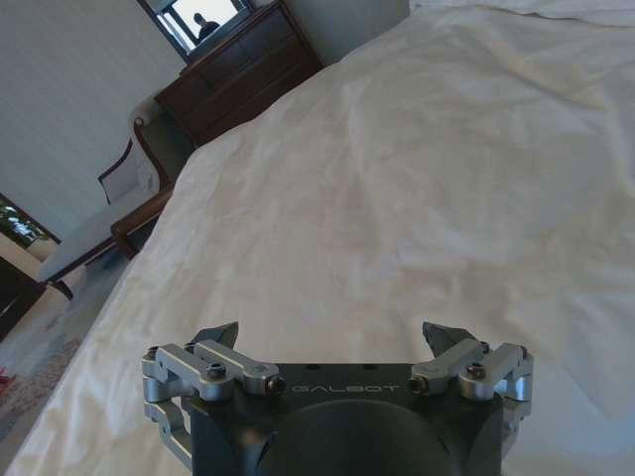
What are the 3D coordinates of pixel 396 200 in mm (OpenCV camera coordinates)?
(109, -53, 512)

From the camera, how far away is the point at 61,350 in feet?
8.978

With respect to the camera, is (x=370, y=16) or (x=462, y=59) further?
(x=370, y=16)

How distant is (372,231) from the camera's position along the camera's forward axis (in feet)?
1.637

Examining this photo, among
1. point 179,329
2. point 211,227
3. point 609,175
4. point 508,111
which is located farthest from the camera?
point 211,227

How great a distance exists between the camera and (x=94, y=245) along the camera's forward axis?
10.518ft

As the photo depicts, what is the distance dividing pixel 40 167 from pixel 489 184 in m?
4.240

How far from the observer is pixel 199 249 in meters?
0.762

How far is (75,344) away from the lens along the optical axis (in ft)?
8.682

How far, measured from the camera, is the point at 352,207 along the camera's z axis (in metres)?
0.560

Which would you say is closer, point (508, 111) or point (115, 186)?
point (508, 111)

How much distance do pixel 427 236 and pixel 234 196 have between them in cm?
54.8

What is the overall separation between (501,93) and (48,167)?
4.140 meters

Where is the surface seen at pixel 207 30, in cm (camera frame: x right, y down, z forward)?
(-82.1, -164.4, 300.1)

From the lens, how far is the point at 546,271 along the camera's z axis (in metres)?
0.318

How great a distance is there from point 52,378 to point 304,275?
2.687 metres

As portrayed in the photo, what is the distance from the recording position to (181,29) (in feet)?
9.811

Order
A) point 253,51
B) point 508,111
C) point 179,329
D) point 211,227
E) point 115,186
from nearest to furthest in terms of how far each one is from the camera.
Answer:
point 508,111
point 179,329
point 211,227
point 253,51
point 115,186

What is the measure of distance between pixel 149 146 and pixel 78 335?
1.437 m

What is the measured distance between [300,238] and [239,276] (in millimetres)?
112

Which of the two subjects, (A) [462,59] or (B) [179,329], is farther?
(A) [462,59]

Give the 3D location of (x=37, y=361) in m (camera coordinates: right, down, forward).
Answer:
(-2.054, 0.896, 2.863)

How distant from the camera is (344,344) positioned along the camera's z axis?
15.47 inches
